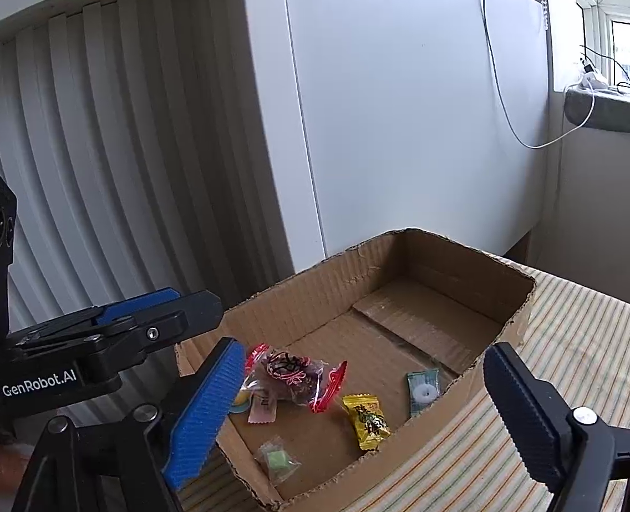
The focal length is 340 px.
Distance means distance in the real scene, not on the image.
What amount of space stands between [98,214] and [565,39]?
981 mm

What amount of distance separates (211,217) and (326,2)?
0.861 ft

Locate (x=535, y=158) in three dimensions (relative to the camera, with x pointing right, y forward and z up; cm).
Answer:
(45.2, 58.0, 20.5)

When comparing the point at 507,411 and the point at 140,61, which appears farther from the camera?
the point at 140,61

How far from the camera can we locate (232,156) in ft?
1.09

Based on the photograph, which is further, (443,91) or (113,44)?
(443,91)

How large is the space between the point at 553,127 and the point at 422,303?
0.57 m

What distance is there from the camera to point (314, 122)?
278mm

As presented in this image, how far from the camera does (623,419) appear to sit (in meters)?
0.16

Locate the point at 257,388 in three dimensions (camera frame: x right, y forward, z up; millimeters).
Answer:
(-50, 264, -108)

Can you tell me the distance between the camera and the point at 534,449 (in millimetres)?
63

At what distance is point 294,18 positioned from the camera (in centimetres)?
23.0

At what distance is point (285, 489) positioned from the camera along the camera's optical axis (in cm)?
19.0

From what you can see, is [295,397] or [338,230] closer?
[295,397]

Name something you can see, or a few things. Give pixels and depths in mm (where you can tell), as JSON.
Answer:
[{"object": "yellow candy", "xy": [367, 420], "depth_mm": 218}, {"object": "grey-green packet", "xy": [422, 390], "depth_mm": 237}, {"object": "open cardboard box", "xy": [516, 305]}, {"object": "dark cake", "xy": [294, 373], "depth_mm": 243}, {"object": "small green candy", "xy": [278, 458], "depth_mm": 200}]

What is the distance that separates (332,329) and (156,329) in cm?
21.8

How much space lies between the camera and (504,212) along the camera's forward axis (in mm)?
559

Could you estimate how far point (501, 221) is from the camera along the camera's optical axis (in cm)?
56.4
